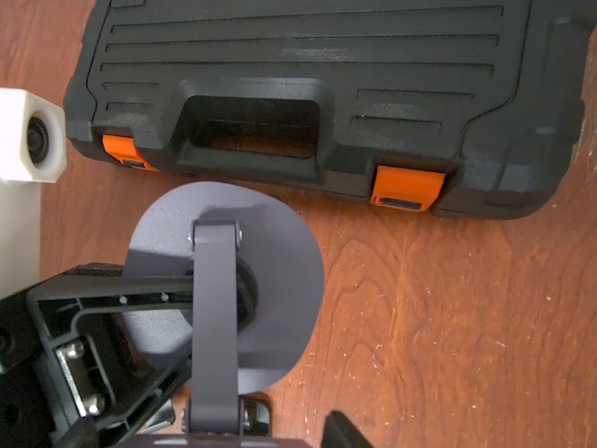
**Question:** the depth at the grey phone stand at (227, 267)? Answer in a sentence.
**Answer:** The estimated depth of the grey phone stand at (227, 267) from the camera is 0.114 meters.

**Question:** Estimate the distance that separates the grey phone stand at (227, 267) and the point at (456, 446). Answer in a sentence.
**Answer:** The direct distance between the grey phone stand at (227, 267) and the point at (456, 446) works out to 0.225 meters.

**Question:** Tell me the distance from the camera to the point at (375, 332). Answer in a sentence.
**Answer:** The depth of the point at (375, 332) is 0.272 meters.

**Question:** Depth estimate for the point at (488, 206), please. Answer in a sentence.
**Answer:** From where the picture was taken, the point at (488, 206) is about 0.232 meters away.

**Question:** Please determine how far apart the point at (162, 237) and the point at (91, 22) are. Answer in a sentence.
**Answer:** The real-world distance between the point at (162, 237) and the point at (91, 22) is approximately 0.259 meters.

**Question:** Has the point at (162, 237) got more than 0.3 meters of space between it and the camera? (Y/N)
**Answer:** N

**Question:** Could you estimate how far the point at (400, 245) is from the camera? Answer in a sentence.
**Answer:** Looking through the camera, the point at (400, 245) is about 0.285 meters away.

